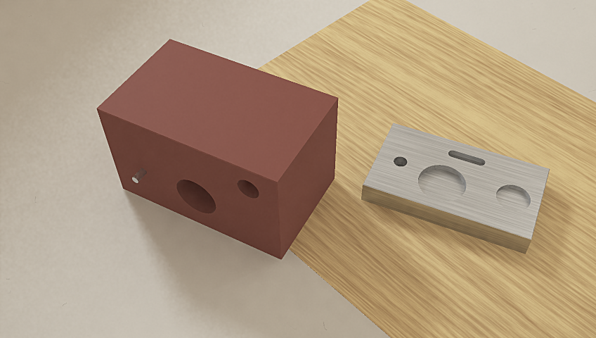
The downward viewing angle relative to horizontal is 49°.
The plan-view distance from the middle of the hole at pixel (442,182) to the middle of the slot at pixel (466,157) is 28 mm.
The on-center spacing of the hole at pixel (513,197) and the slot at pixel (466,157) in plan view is 41 mm.
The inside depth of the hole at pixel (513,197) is 3 mm.
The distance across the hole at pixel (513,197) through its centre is 21 mm.
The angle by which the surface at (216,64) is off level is 0°.
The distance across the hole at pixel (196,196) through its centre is 28 mm.
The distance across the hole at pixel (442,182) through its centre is 30 mm.
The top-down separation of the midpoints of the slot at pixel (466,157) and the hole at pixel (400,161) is 43 mm.
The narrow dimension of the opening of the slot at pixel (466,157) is 6 mm.
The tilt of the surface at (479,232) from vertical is 0°.
